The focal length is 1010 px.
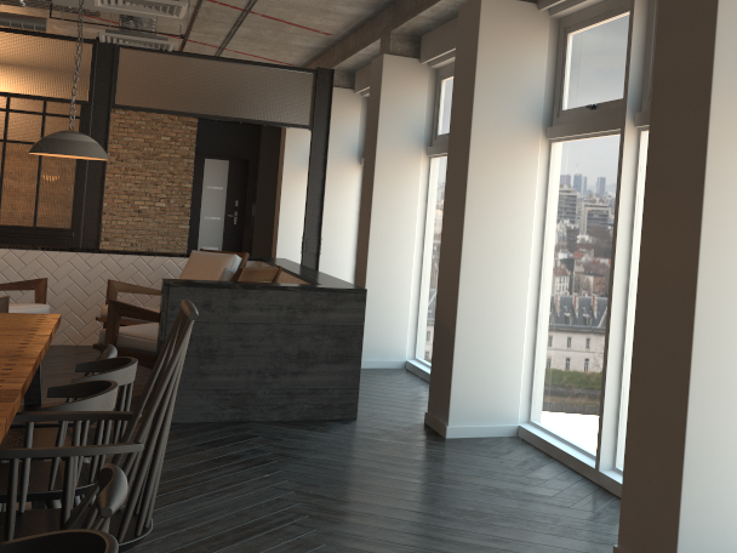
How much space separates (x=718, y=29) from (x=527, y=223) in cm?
291

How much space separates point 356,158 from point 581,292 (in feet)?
20.6

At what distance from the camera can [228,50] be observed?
12.6m

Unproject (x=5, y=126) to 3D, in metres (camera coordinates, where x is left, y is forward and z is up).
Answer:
(3.41, 11.17, 1.49)

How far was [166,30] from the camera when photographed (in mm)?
11630

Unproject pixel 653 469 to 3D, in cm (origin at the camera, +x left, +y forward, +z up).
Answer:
(-104, 364, -72)

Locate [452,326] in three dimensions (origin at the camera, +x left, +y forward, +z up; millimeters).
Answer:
(-511, 6201, -305)

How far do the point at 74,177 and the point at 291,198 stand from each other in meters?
3.52

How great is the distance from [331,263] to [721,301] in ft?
27.5

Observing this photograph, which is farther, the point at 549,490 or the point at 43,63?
the point at 43,63

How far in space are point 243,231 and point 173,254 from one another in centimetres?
817

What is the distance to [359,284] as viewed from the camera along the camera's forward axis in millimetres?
9117

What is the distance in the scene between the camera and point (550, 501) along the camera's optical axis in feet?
15.7

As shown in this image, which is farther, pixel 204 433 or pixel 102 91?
pixel 102 91

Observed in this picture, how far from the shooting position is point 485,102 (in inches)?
240

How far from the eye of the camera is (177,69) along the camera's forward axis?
10426 mm

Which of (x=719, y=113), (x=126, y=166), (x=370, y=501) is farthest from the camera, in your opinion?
(x=126, y=166)

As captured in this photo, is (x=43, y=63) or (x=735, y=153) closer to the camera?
(x=735, y=153)

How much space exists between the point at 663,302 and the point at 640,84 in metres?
1.79

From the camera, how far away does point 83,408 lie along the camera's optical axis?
3.18 metres

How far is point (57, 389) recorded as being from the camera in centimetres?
348

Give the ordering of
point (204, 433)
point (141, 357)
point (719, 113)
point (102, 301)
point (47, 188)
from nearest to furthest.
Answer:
point (719, 113), point (204, 433), point (141, 357), point (102, 301), point (47, 188)

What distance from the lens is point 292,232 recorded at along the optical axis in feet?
47.1
